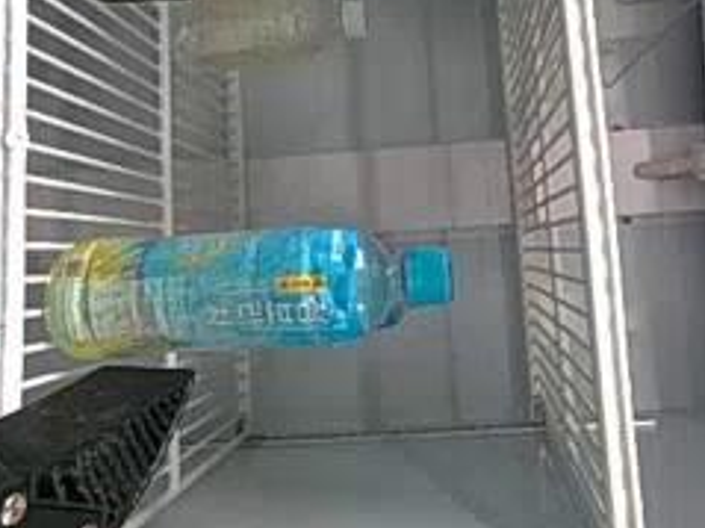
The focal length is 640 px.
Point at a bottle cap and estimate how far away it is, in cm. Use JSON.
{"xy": [426, 264], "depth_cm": 33.5}
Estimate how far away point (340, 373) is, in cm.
62.7
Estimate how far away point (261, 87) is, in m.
0.663
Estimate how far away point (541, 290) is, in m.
0.532
